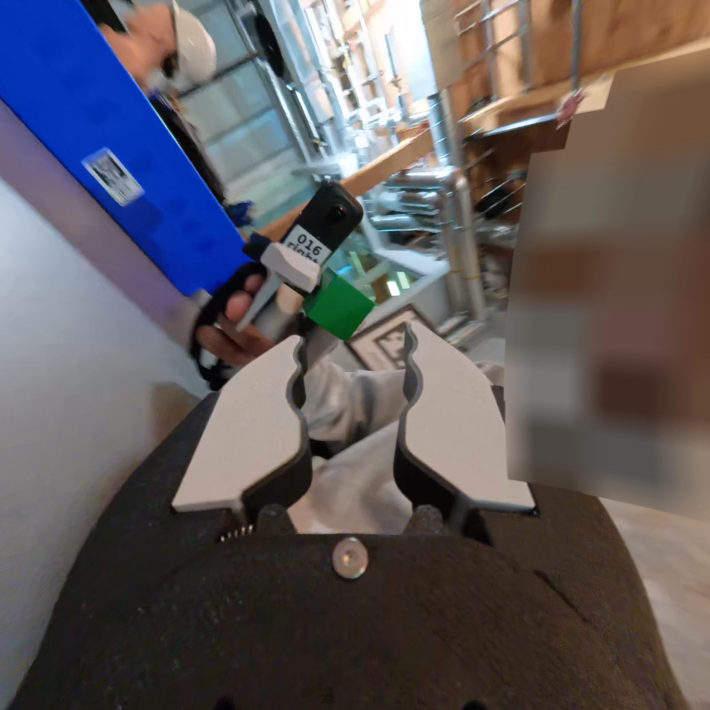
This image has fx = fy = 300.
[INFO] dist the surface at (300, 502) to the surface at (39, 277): 27.1 cm
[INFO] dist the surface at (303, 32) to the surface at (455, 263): 348.8 cm
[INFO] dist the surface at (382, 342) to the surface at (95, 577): 95.7 cm
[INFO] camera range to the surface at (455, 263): 309.3 cm
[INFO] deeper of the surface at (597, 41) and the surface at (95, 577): The surface at (597, 41)
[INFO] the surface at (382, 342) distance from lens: 99.5 cm
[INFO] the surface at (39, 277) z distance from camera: 16.4 cm
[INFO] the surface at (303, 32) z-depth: 365.3 cm
